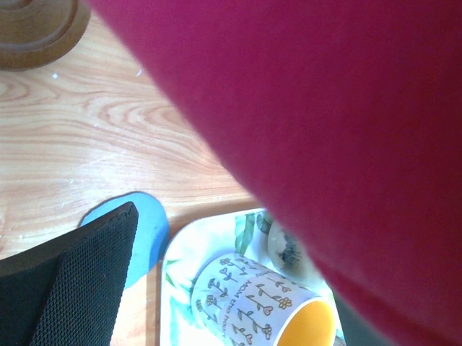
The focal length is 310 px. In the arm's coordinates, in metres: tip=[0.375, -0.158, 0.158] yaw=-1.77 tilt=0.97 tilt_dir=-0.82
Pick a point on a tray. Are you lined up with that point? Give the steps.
Tray: pixel (233, 232)
Going straight down, the gripper lands at: (117, 177)
Gap right in the image ~ 0.128 m
Gap up in the image ~ -0.072 m
Image right, in the arm's axes = (cos(yaw), sin(yaw)) = (cos(-1.77), sin(-1.77)) = (-0.198, -0.980)
Image up, in the arm's axes = (-sin(yaw), cos(yaw)) = (0.980, -0.198)
Move = gap right * image right + gap up * image up = 0.128 * (-0.198, -0.980) + (-0.072) * (0.980, -0.198) = (-0.096, -0.111) m
New position = tip + move = (0.375, -0.158) + (-0.096, -0.111) = (0.279, -0.269) m
Distance to move = sqrt((-0.096)**2 + (-0.111)**2) = 0.147 m
Lined up (within 0.02 m)? 0.147 >= 0.02, so no
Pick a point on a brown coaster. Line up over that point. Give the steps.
Brown coaster: pixel (3, 34)
Going straight down, the gripper lands at: (117, 177)
Gap right in the image ~ -0.074 m
Gap up in the image ~ 0.097 m
Image right, in the arm's axes = (cos(yaw), sin(yaw)) = (cos(-1.77), sin(-1.77)) = (-0.198, -0.980)
Image up, in the arm's axes = (-sin(yaw), cos(yaw)) = (0.980, -0.198)
Move = gap right * image right + gap up * image up = -0.074 * (-0.198, -0.980) + 0.097 * (0.980, -0.198) = (0.110, 0.053) m
New position = tip + move = (0.375, -0.158) + (0.110, 0.053) = (0.485, -0.105) m
Distance to move = sqrt(0.110**2 + 0.053**2) = 0.122 m
Lined up before the move (within 0.02 m)? 0.122 >= 0.02, so no
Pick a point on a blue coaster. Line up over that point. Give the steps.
Blue coaster: pixel (150, 243)
Going straight down, the gripper lands at: (117, 177)
Gap right in the image ~ 0.029 m
Gap up in the image ~ -0.064 m
Image right, in the arm's axes = (cos(yaw), sin(yaw)) = (cos(-1.77), sin(-1.77)) = (-0.198, -0.980)
Image up, in the arm's axes = (-sin(yaw), cos(yaw)) = (0.980, -0.198)
Move = gap right * image right + gap up * image up = 0.029 * (-0.198, -0.980) + (-0.064) * (0.980, -0.198) = (-0.068, -0.016) m
New position = tip + move = (0.375, -0.158) + (-0.068, -0.016) = (0.307, -0.174) m
Distance to move = sqrt((-0.068)**2 + (-0.016)**2) = 0.070 m
Lined up before the move (within 0.02 m)? 0.070 >= 0.02, so no
